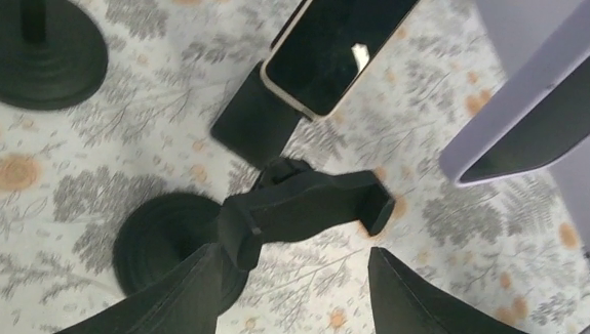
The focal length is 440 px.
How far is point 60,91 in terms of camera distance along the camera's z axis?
36.1cm

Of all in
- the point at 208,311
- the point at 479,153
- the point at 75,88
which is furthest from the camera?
the point at 75,88

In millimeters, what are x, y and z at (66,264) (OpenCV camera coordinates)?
(-172, 74, 328)

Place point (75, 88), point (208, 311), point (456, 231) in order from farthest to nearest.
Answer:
point (456, 231) → point (75, 88) → point (208, 311)

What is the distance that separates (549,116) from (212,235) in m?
0.30

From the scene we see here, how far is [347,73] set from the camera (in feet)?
1.27

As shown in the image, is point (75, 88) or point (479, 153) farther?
point (75, 88)

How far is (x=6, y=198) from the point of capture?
327 mm

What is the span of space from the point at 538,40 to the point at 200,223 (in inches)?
25.78

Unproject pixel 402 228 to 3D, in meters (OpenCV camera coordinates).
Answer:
(0.122, 0.071, 0.496)

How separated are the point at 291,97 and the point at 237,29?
0.14 metres

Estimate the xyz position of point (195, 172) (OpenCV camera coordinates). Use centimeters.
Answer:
(-9.1, 0.6, 40.4)

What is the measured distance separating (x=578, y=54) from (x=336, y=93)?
0.28m

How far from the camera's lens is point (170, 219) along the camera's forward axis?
36.8cm

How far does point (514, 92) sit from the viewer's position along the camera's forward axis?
0.446 feet

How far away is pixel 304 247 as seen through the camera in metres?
0.43

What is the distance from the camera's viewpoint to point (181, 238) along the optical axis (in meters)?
0.37

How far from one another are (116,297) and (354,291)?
0.734 ft

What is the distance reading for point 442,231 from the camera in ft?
1.72

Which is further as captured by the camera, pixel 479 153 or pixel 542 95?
pixel 479 153

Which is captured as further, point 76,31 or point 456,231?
point 456,231

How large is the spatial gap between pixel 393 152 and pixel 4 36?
397 mm

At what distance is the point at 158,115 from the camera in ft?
1.34
